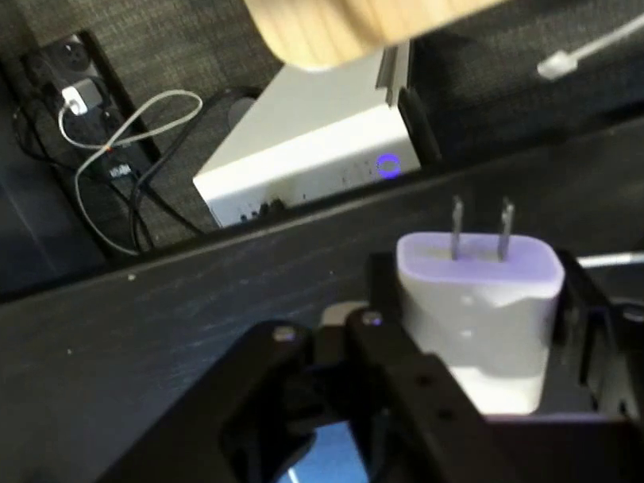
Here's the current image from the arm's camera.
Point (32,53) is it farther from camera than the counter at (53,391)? Yes
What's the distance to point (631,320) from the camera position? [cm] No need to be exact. 12
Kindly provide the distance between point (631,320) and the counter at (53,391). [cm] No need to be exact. 29
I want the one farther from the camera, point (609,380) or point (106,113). point (106,113)
